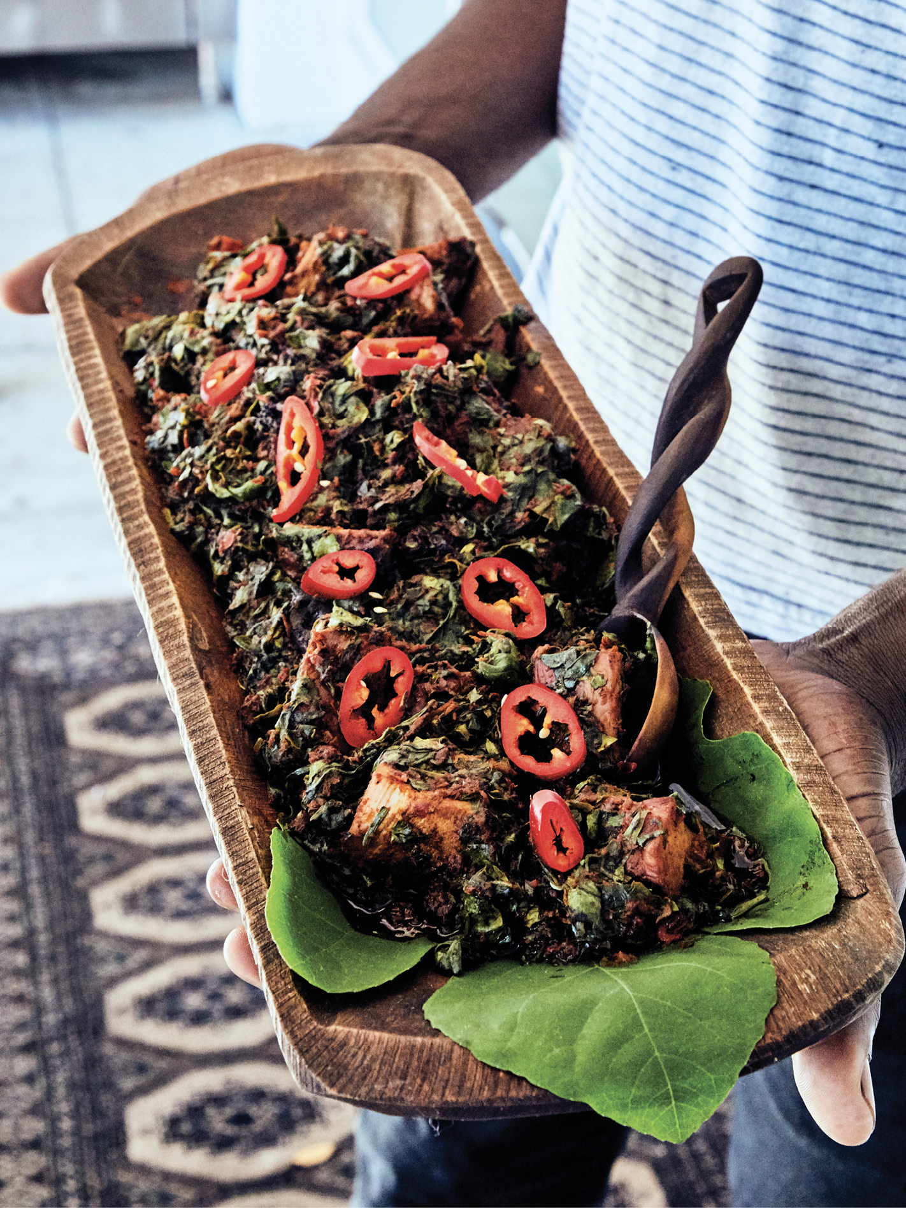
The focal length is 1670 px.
Question: What's the real length of the cooked meat chunk at (417, 818), longest dimension, in centimeters? Leave out the unit.
Answer: 4.9

Question: I'd like to know which is nearer the camera: the cooked meat chunk at (417, 818) or the sliced red chili at (297, 457).
Answer: cooked meat chunk

Question: Actual length of the sliced red chili at (297, 457), please. Give it in centimeters. Leave out the unit.
Answer: 5.3

Question: Width of the sliced red chili at (297, 457) greater than 4 centimetres?
Answer: nope

